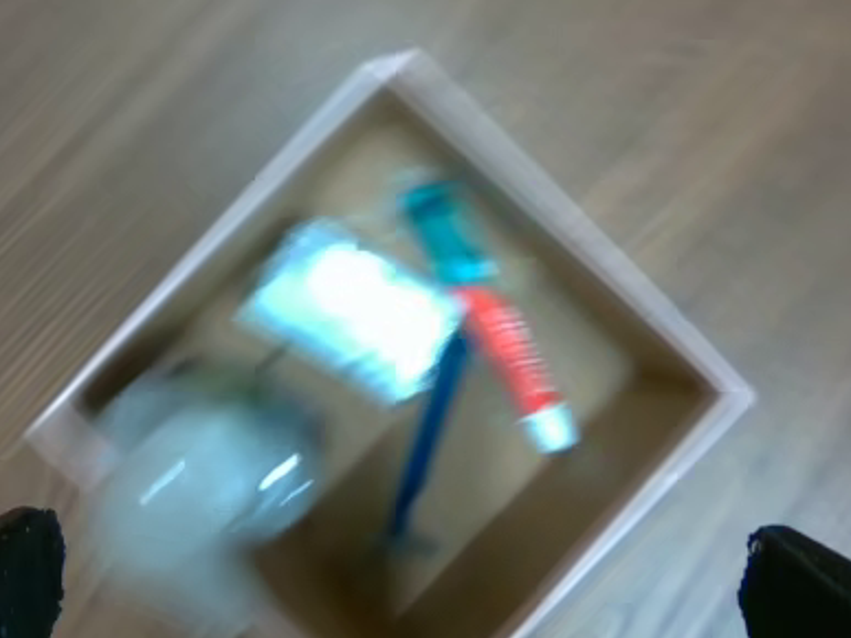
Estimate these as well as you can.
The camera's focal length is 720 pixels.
Query: Along the approach axis, how far is the box at (383, 621) ahead of the jaws?
Result: 0.180 m
Query: How far left or right should I steer the arm to line up with the box at (383, 621)?
Result: left by 0.007 m
Query: Self-check: in my camera frame, up or down to aim at the box at (383, 621)?
Result: down
